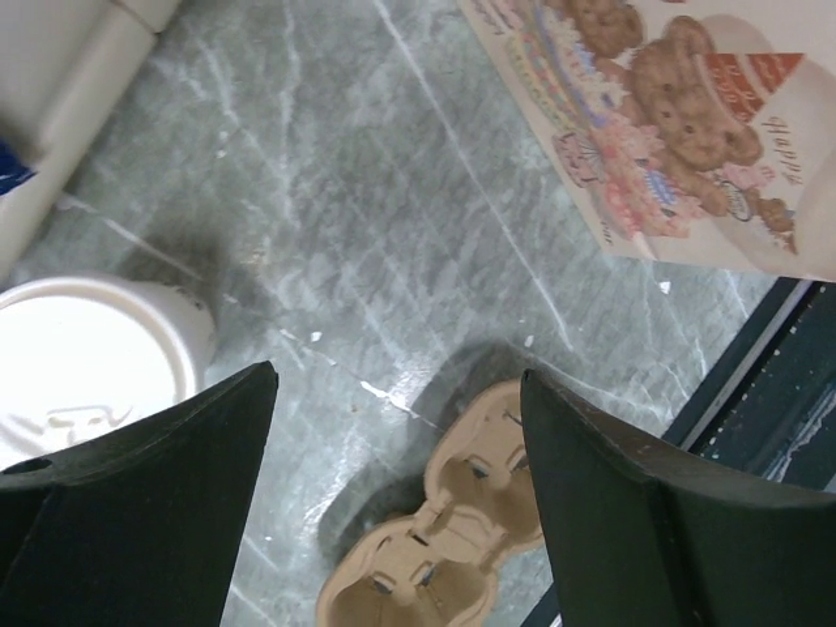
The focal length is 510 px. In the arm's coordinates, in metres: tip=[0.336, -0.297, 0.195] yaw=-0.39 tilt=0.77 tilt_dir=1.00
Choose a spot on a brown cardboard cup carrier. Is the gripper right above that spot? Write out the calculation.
Brown cardboard cup carrier: pixel (425, 568)
Going straight down, the gripper lands at: (360, 308)
Offset right in the picture ~ 0.044 m
Offset up in the picture ~ -0.187 m
Picture right, in the arm's axes = (cos(yaw), sin(yaw)) = (cos(-0.39), sin(-0.39)) = (0.925, -0.380)
Picture up, in the arm's axes = (-sin(yaw), cos(yaw)) = (0.380, 0.925)
Move = offset right * picture right + offset up * picture up = 0.044 * (0.925, -0.380) + (-0.187) * (0.380, 0.925) = (-0.030, -0.190) m
New position = tip + move = (0.336, -0.297) + (-0.030, -0.190) = (0.306, -0.487) m
Length of the move = sqrt((-0.030)**2 + (-0.190)**2) = 0.192 m
Lined up (within 0.02 m)? 0.192 >= 0.02, so no
